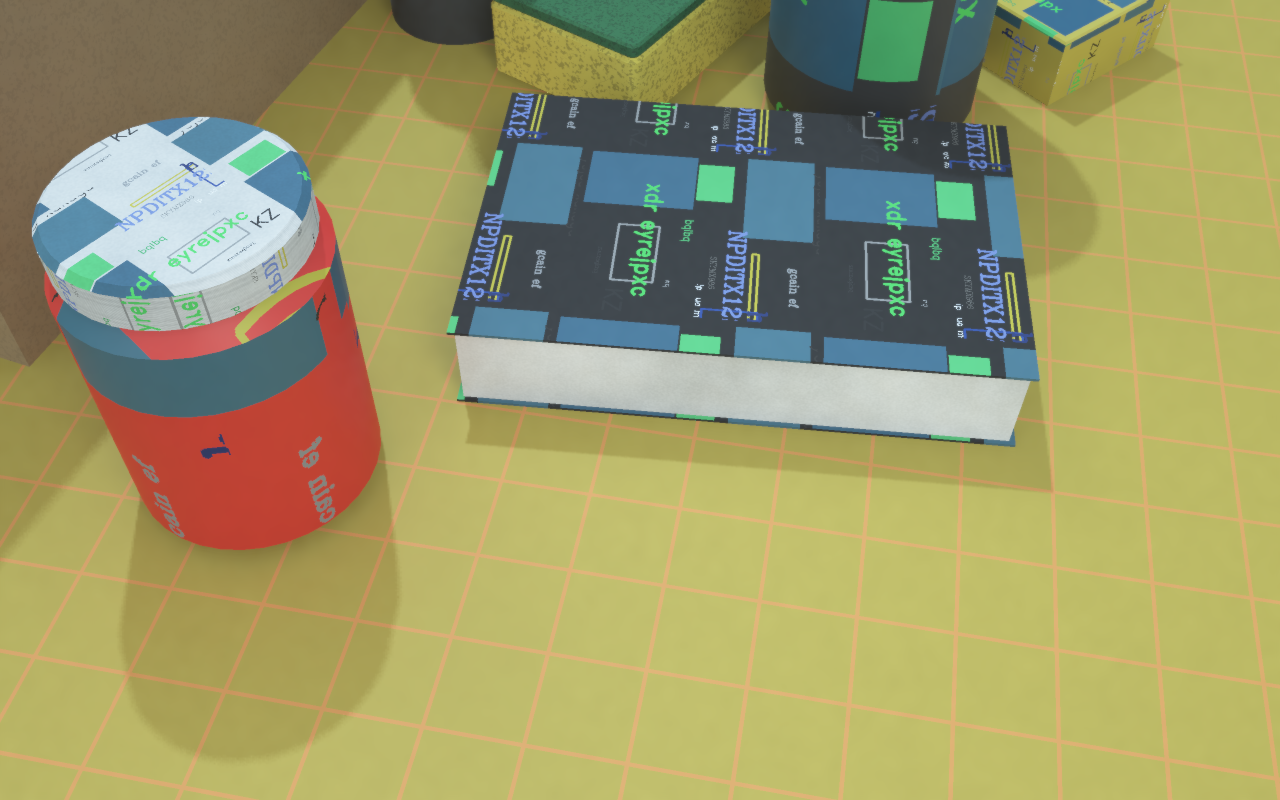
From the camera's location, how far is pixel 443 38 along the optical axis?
21.65 inches

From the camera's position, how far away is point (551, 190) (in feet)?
1.45

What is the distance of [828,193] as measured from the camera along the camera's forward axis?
0.44 metres

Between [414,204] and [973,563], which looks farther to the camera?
[414,204]

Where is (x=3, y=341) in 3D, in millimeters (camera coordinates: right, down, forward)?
(-209, -19, 425)

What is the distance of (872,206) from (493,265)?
129mm

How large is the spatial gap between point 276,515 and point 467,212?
159 millimetres

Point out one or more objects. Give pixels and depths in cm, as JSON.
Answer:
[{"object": "book", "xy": [749, 270], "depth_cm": 41.6}]

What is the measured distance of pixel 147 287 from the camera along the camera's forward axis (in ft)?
0.99

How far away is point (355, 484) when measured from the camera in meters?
0.39

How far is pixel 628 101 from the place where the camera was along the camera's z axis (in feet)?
1.55

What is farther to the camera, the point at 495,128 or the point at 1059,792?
the point at 495,128

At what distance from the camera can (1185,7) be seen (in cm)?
57.4

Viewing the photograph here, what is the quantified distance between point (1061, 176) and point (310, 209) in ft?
0.99

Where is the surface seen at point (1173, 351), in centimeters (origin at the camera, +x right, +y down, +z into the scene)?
(18.1, -1.6, 43.9)

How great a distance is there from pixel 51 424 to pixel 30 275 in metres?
0.05

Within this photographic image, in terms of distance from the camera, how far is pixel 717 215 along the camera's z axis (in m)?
0.43

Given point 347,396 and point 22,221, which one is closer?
point 347,396
